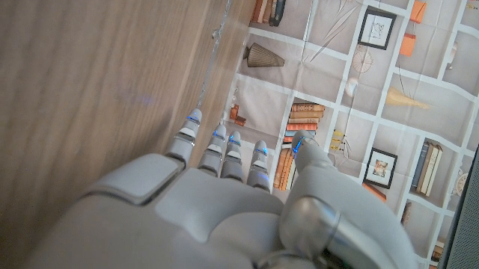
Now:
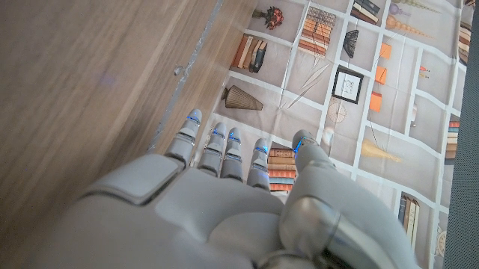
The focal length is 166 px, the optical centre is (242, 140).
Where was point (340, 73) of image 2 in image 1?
[369, 16]
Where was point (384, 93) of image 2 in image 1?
[419, 33]
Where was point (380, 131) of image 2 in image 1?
[409, 77]
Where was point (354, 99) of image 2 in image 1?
[383, 44]
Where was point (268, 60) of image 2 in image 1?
[289, 11]
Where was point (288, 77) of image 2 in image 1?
[310, 27]
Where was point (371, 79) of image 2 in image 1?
[405, 19]
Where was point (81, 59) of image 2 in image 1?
[169, 33]
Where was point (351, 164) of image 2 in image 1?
[374, 113]
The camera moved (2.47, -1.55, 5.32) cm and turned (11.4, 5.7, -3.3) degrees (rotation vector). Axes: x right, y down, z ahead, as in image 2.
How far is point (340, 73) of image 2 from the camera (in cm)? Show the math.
In image 1: (369, 16)
Lens distortion: small, but non-square pixels can throw off triangulation
Depth ≈ 58.5 cm
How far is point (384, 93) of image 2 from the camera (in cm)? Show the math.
In image 1: (419, 33)
Lens distortion: small, but non-square pixels can throw off triangulation
Depth ≈ 59.0 cm
